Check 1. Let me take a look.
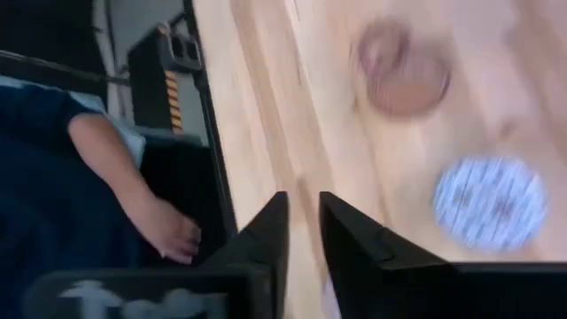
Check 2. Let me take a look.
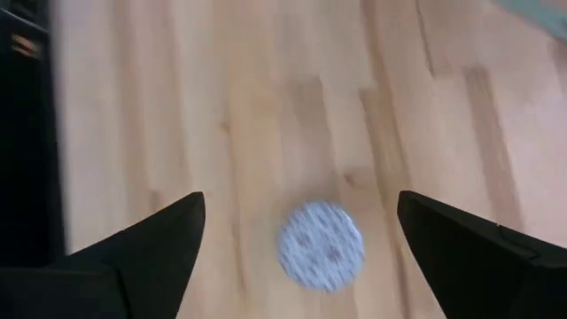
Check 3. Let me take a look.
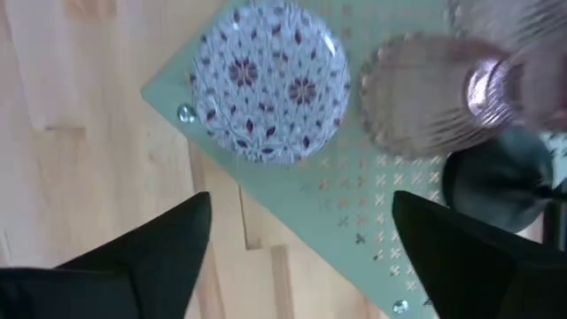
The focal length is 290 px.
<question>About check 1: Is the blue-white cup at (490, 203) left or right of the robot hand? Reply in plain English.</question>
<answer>To grasp the blue-white cup at (490, 203), the jaws have to slide right.</answer>
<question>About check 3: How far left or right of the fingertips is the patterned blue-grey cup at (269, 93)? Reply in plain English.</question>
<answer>Measured left/right from the fingertips, the patterned blue-grey cup at (269, 93) sits 0.7 inches left.</answer>
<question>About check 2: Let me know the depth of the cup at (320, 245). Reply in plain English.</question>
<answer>From the look of it, the cup at (320, 245) is 8.3 inches from the camera.</answer>
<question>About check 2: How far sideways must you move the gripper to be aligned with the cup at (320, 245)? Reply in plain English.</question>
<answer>With respect to the gripper tips, the lateral displacement of the cup at (320, 245) is 0.6 inches right.</answer>
